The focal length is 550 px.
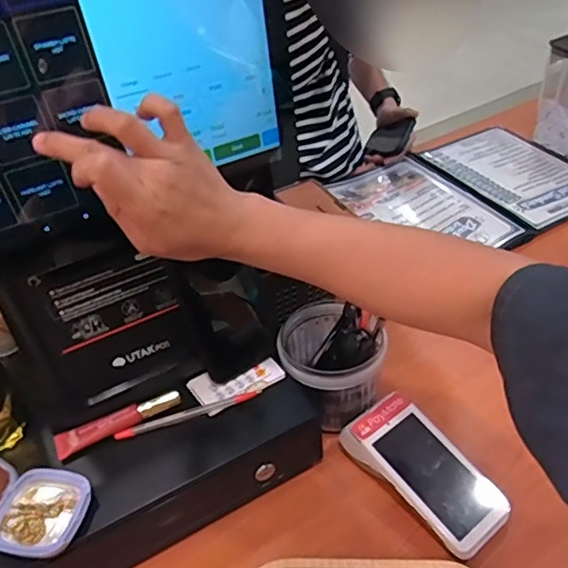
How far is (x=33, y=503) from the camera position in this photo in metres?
0.462

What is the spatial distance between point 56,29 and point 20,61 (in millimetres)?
32

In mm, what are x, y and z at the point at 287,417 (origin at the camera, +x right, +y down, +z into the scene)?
(4, 131, 533)

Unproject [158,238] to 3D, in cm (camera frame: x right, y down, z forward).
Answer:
(-8.5, -3.0, 39.3)

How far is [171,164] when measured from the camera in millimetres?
383

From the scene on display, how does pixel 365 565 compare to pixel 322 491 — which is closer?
pixel 365 565

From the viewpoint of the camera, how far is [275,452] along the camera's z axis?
0.530m

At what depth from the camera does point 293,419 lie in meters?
0.529

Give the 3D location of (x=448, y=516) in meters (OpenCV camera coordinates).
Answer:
(0.158, 0.223, 0.501)

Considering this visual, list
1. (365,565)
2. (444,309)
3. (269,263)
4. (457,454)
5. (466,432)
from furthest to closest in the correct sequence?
(466,432)
(457,454)
(365,565)
(269,263)
(444,309)

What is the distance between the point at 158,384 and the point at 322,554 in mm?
229

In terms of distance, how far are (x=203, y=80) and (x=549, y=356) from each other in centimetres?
31.4

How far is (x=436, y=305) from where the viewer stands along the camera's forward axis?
38.9 centimetres

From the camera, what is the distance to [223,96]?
17.77 inches

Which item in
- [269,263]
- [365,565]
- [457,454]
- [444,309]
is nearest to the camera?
[444,309]

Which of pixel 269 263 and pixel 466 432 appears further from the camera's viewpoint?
pixel 466 432

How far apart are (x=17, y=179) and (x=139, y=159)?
0.099m

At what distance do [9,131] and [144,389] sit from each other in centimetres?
25.4

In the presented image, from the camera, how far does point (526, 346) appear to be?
0.324 meters

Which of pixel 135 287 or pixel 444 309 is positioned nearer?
pixel 444 309

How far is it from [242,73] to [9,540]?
1.351 feet

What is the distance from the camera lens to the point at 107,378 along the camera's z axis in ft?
1.704

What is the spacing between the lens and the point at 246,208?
0.418m
